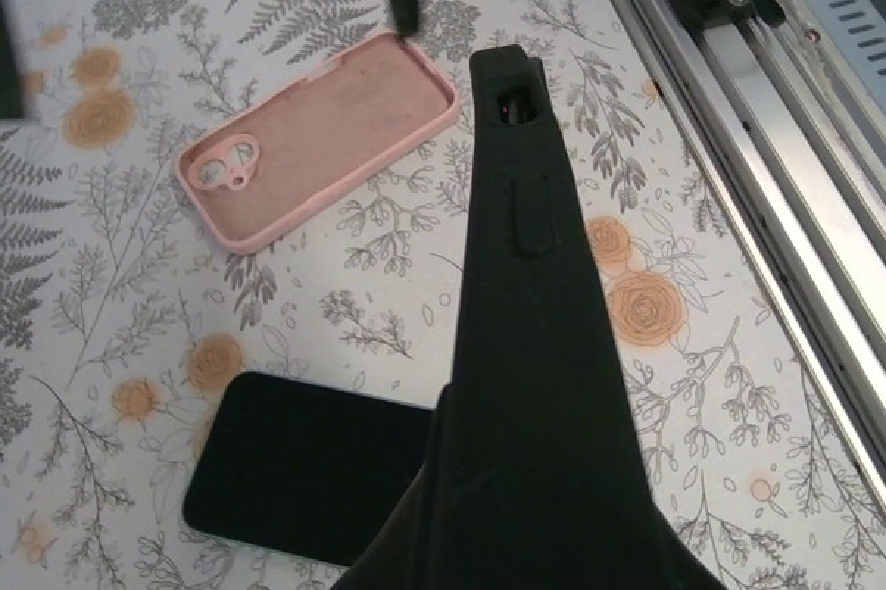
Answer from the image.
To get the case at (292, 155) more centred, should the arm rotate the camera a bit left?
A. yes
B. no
A
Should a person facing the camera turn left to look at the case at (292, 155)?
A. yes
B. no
B
